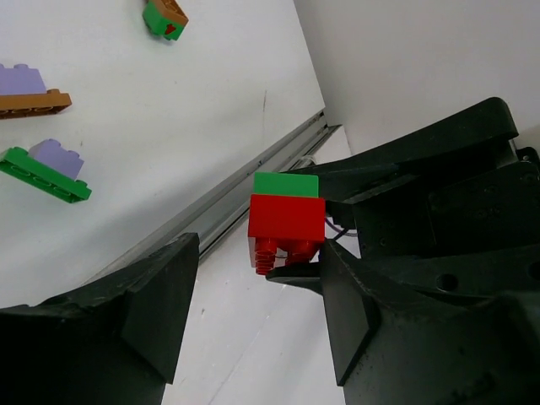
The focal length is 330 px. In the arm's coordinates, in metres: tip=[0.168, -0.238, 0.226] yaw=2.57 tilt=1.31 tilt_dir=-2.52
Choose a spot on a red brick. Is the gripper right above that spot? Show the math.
Red brick: pixel (287, 224)
Going straight down, the gripper lands at: (256, 242)
Error right in the image ≈ -0.002 m
Error up in the image ≈ 0.007 m
Image right, in the arm's axes = (cos(yaw), sin(yaw)) = (cos(2.57), sin(2.57)) = (-0.841, 0.541)
Image up, in the arm's axes = (-sin(yaw), cos(yaw)) = (-0.541, -0.841)
Move = error right * image right + error up * image up = -0.002 * (-0.841, 0.541) + 0.007 * (-0.541, -0.841) = (-0.002, -0.007) m
Target = tip + move = (0.168, -0.238) + (-0.002, -0.007) = (0.166, -0.245) m
Length of the move = sqrt((-0.002)^2 + (-0.007)^2) = 0.007 m
Lined up (within 0.02 m)? 0.007 < 0.02, so yes
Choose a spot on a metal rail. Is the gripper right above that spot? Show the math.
Metal rail: pixel (227, 202)
Going straight down, the gripper lands at: (256, 242)
Error right in the image ≈ 0.214 m, ignoring height (the point only appears left of the landing spot because of the viewpoint)
Error up in the image ≈ 0.092 m
Image right, in the arm's axes = (cos(yaw), sin(yaw)) = (cos(2.57), sin(2.57)) = (-0.841, 0.541)
Image up, in the arm's axes = (-sin(yaw), cos(yaw)) = (-0.541, -0.841)
Move = error right * image right + error up * image up = 0.214 * (-0.841, 0.541) + 0.092 * (-0.541, -0.841) = (-0.230, 0.038) m
Target = tip + move = (0.168, -0.238) + (-0.230, 0.038) = (-0.062, -0.200) m
Length of the move = sqrt((-0.230)^2 + 0.038^2) = 0.233 m
Lined up (within 0.02 m)? 0.233 >= 0.02, so no
